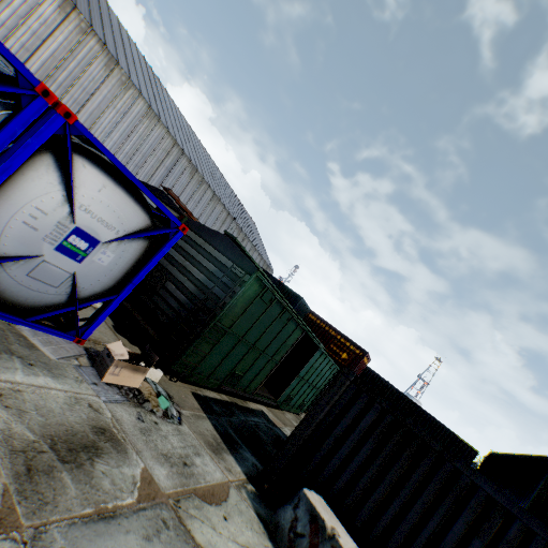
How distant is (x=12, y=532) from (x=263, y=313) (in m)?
7.56

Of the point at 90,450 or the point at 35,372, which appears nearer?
the point at 90,450

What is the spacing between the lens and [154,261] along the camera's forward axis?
22.4 feet

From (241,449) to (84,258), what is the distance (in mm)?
5438

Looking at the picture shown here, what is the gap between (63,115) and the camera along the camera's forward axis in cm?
458

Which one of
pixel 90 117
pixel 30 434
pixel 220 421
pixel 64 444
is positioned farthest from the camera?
pixel 90 117

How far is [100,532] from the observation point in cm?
326

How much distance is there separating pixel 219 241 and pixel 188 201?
33.7 m

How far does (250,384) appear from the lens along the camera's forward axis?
39.0 ft

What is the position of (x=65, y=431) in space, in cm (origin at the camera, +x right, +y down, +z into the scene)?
(-254, 193, 416)

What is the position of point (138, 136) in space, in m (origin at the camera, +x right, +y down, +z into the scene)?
(-12.99, -13.11, 33.71)

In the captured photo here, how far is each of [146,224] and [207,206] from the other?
39.1 m

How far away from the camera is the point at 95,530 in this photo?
3248 millimetres

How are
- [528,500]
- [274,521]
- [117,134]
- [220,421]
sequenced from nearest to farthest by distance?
[274,521]
[220,421]
[528,500]
[117,134]

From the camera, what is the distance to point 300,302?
25714 millimetres

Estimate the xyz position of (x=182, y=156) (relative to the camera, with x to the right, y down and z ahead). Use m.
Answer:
(-10.11, -12.98, 38.69)

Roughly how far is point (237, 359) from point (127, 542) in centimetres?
704

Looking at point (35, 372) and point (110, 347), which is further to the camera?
point (110, 347)

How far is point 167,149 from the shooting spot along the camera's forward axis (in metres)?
36.8

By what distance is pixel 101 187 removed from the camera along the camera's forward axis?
18.1 ft

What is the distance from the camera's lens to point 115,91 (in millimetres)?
30619

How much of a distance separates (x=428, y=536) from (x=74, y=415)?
5.84 metres

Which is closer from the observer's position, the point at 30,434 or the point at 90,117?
the point at 30,434
